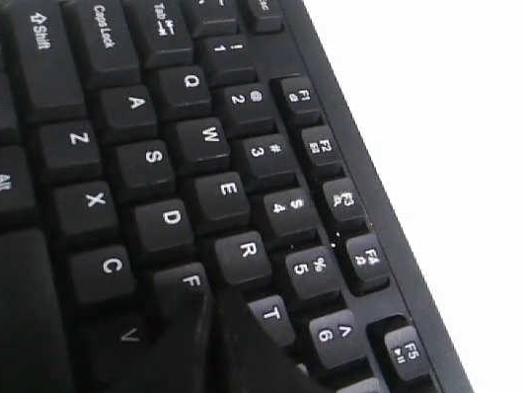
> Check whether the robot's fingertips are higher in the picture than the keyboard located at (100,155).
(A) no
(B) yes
(A) no
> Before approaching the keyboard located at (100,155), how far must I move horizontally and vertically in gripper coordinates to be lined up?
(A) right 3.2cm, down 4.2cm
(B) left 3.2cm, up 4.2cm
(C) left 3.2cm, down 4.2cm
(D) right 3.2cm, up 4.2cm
(B) left 3.2cm, up 4.2cm
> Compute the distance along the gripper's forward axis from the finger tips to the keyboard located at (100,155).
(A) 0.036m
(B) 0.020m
(A) 0.036m
